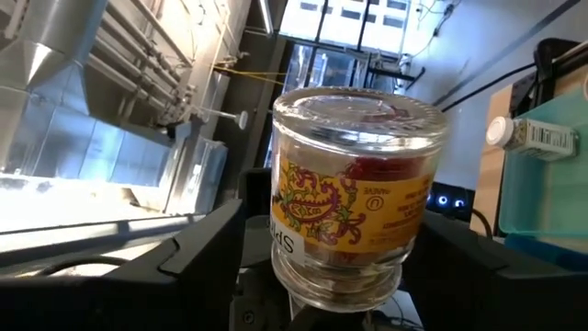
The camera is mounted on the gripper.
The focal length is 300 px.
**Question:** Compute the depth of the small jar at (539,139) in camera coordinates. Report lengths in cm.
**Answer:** approx. 42.5 cm

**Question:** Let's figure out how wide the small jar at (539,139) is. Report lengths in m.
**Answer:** approx. 0.051 m

